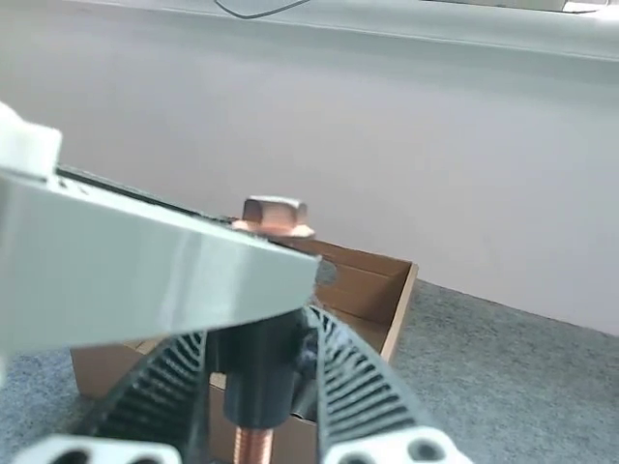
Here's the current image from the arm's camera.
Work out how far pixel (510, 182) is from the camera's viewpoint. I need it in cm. 41.6 centimeters
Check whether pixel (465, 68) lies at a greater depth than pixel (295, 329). Yes
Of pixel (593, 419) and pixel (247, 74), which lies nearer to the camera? Pixel (593, 419)
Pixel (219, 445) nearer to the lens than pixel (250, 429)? No
